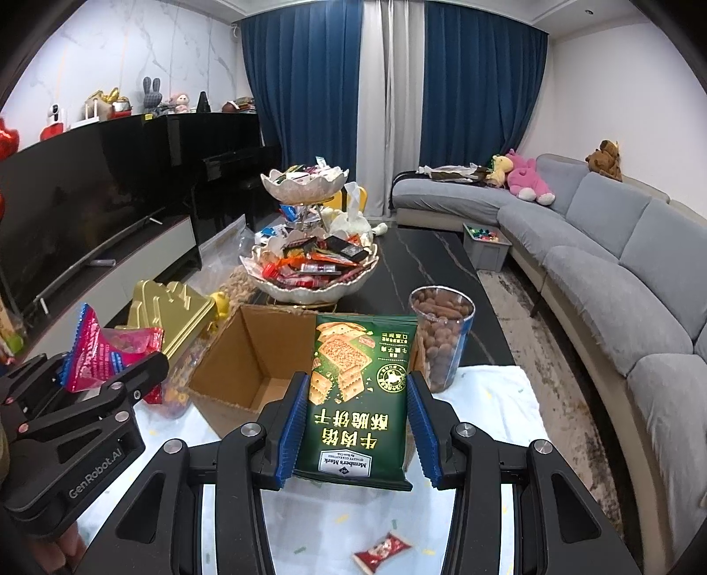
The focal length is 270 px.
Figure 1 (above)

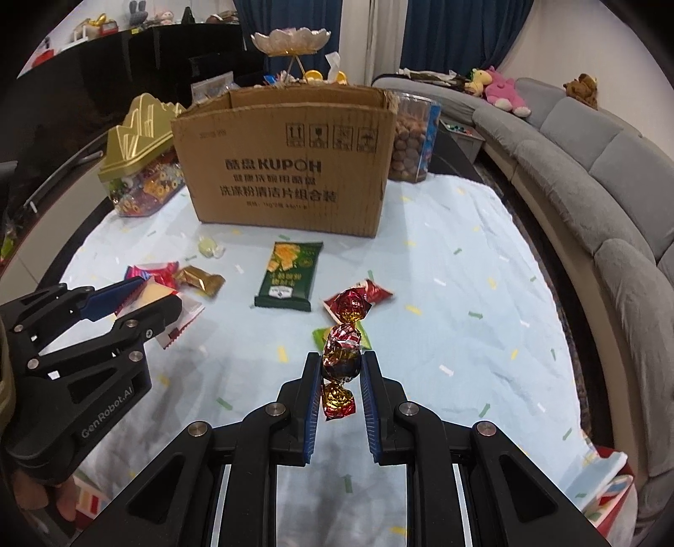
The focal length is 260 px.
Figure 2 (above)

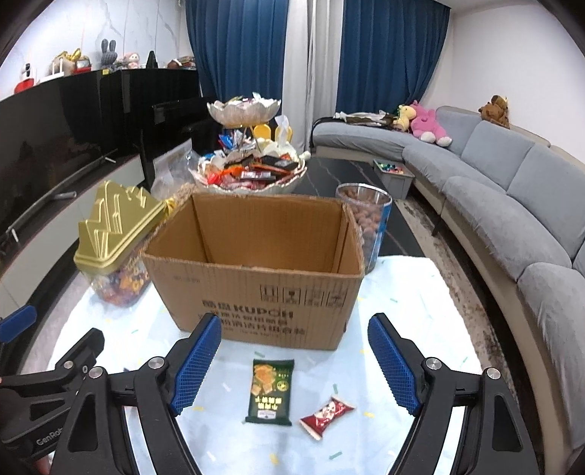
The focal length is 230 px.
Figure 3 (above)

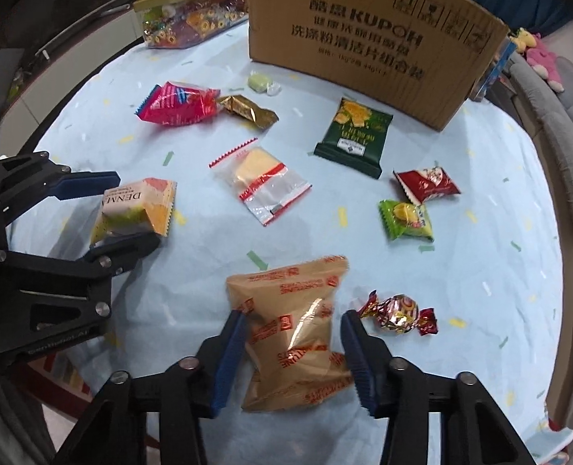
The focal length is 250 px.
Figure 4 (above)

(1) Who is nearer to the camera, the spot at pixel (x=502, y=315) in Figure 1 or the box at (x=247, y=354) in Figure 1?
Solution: the box at (x=247, y=354) in Figure 1
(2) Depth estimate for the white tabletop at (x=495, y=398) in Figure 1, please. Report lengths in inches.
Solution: approx. 14.8 inches
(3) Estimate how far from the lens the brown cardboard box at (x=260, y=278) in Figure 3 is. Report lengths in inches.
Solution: approx. 8.0 inches
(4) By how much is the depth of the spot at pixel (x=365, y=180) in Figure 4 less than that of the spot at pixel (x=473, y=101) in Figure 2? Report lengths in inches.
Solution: 45.6 inches
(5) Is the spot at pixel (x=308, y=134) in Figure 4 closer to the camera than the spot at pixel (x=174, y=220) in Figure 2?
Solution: yes
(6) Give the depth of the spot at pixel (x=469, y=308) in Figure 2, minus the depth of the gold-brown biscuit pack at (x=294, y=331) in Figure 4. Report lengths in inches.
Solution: 5.6 inches
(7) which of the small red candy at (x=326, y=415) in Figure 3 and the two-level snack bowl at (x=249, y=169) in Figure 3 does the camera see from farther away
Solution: the two-level snack bowl
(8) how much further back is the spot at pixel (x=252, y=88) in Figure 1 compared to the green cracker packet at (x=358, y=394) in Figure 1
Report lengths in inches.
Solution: approx. 71.1 inches
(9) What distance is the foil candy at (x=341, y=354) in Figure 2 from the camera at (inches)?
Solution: approx. 4.3 inches
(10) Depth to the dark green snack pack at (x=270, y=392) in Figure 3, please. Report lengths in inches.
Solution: approx. 8.9 inches
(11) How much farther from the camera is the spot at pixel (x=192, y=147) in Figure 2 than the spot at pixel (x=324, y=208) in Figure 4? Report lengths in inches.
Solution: 1.8 inches
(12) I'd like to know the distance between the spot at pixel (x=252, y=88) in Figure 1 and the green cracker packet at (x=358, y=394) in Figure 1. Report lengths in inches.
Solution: approx. 118.3 inches
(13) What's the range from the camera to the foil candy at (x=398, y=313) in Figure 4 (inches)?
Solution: approx. 4.8 inches
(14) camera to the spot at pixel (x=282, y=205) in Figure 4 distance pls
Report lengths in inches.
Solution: approx. 6.4 inches
